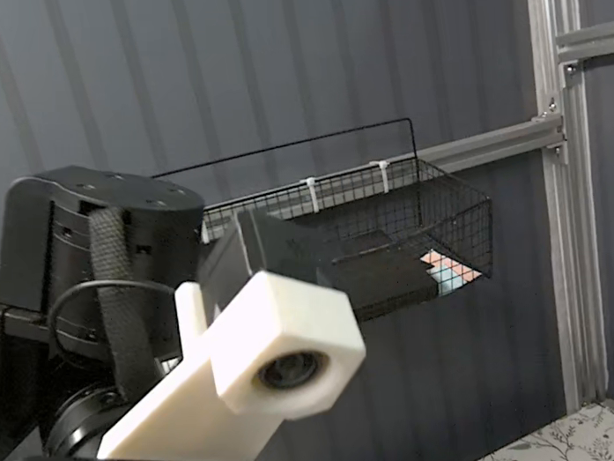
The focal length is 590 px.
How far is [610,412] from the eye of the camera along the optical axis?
0.772 m

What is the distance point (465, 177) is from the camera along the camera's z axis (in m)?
0.746

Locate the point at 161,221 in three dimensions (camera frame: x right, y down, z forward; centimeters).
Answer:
(-5.3, -0.2, 23.1)

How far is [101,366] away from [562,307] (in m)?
0.710

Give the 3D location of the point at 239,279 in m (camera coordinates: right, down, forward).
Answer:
(-0.017, 0.013, 0.162)

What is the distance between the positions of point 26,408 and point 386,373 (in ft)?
1.775

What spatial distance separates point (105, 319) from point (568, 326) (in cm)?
73.0

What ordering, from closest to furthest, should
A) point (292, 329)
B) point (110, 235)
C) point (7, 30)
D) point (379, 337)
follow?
1. point (292, 329)
2. point (110, 235)
3. point (7, 30)
4. point (379, 337)

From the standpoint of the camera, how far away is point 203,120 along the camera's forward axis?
653 millimetres

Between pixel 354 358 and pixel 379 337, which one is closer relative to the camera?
pixel 354 358

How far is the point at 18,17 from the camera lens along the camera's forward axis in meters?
0.599

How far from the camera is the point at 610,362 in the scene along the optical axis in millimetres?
785

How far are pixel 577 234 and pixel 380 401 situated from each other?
34.0 centimetres

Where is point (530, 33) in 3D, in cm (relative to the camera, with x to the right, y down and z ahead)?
(28.9, -23.1, 75.8)

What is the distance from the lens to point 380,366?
73.4 centimetres

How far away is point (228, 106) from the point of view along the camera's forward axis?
659 mm

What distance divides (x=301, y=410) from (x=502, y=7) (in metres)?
0.703

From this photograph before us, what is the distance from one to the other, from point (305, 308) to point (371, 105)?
1.888 ft

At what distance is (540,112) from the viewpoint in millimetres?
767

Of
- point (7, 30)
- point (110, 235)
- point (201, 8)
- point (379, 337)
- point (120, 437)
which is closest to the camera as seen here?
point (120, 437)

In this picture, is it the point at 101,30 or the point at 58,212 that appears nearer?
the point at 58,212

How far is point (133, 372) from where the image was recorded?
0.756 feet

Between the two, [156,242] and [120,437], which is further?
[156,242]
